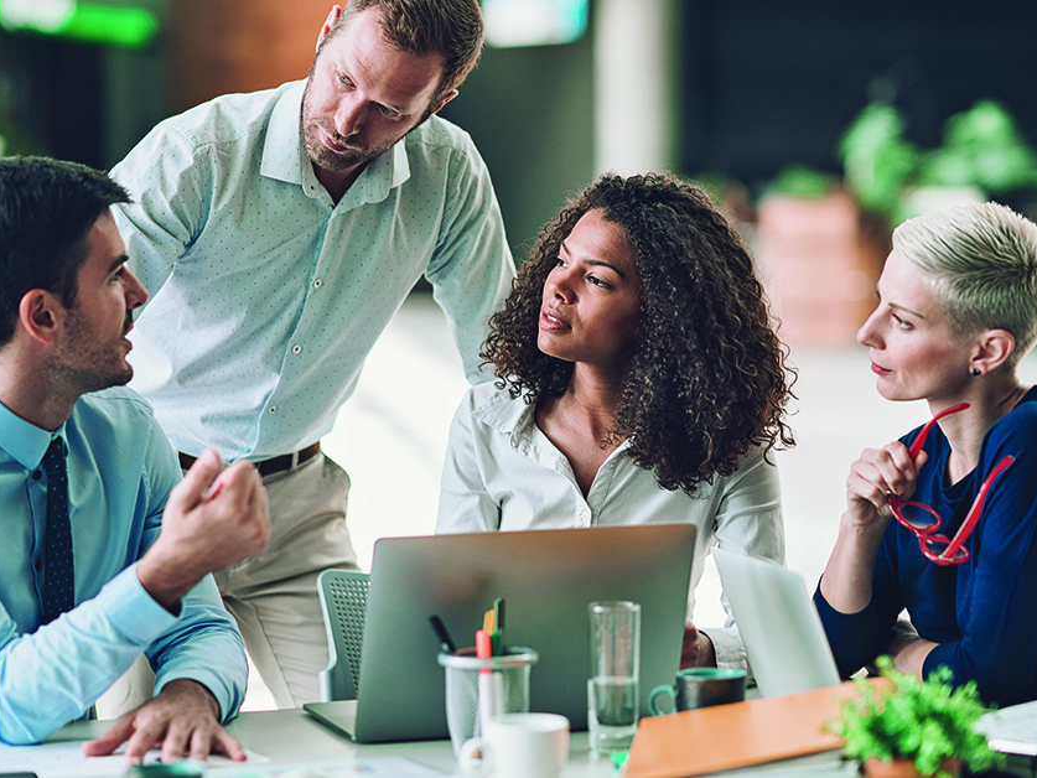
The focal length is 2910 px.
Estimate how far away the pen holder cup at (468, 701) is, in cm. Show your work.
Edges: (457, 650), (457, 756)
True size parallel to the image plane ~ 10.7 cm
Size in the image = 756 - 650 = 106 px
Depth = focal length * true size / size in the image = 2910 * 10.7 / 106 = 293.7 cm
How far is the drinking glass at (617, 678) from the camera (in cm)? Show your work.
Edges: (613, 601), (611, 754)
True size parallel to the image plane ~ 15.6 cm
Size in the image = sqrt((613 - 611)**2 + (754 - 601)**2) = 153 px
Depth = focal length * true size / size in the image = 2910 * 15.6 / 153 = 296.7 cm
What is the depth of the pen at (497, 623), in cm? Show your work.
Edges: (496, 597), (494, 656)
True size parallel to the image plane ~ 5.9 cm
Size in the image = sqrt((496 - 494)**2 + (656 - 597)**2) = 59 px
Depth = focal length * true size / size in the image = 2910 * 5.9 / 59 = 291.0 cm
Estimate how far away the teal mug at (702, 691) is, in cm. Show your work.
Edges: (648, 696), (745, 680)
True size parallel to the image plane ~ 10.3 cm
Size in the image = sqrt((745 - 648)**2 + (696 - 680)**2) = 98 px
Depth = focal length * true size / size in the image = 2910 * 10.3 / 98 = 305.8 cm
